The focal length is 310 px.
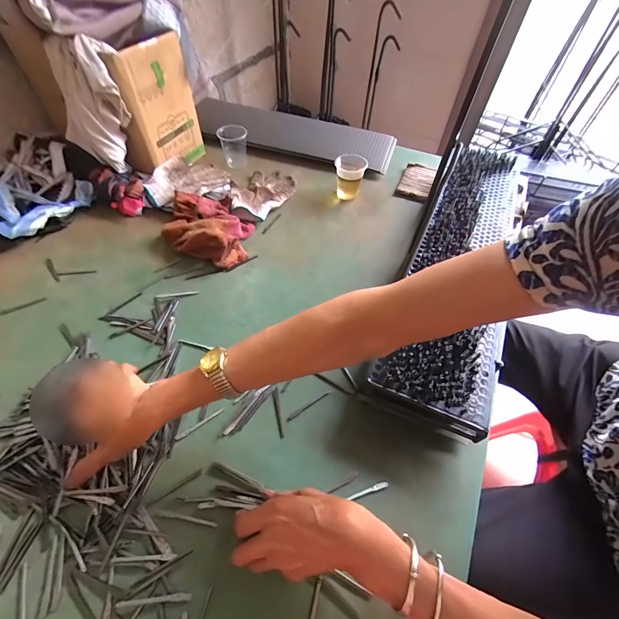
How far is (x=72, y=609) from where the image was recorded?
30.4 cm

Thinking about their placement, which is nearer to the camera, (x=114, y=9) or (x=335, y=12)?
(x=114, y=9)

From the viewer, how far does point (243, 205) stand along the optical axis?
2.108 ft

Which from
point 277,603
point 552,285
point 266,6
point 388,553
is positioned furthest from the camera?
point 266,6

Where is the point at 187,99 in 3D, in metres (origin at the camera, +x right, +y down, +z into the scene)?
(-0.269, -0.463, 0.688)

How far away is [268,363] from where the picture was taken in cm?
31.2

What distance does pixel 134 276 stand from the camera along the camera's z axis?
56.4 cm

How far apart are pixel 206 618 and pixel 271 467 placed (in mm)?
144

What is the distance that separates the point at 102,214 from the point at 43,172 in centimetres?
17.2

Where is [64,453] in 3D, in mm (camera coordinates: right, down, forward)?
(-290, 170, 369)

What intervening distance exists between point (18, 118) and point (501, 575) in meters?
1.19

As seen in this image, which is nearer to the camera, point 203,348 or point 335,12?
point 203,348

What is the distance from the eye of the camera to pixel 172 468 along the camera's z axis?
0.38 metres

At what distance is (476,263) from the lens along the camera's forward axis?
229 mm

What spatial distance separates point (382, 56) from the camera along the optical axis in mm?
1110

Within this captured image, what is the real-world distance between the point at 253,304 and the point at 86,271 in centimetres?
31.6

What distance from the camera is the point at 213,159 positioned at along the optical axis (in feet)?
2.52

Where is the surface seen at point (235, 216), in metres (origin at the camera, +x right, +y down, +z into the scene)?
(-0.152, -0.191, 0.640)

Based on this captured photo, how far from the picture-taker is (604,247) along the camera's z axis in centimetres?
18.6

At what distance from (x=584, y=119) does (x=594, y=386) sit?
4.985 feet

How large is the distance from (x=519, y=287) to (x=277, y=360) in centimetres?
21.1

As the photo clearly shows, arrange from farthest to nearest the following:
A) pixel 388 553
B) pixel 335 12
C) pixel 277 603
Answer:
pixel 335 12, pixel 277 603, pixel 388 553

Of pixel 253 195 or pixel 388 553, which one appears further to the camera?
pixel 253 195
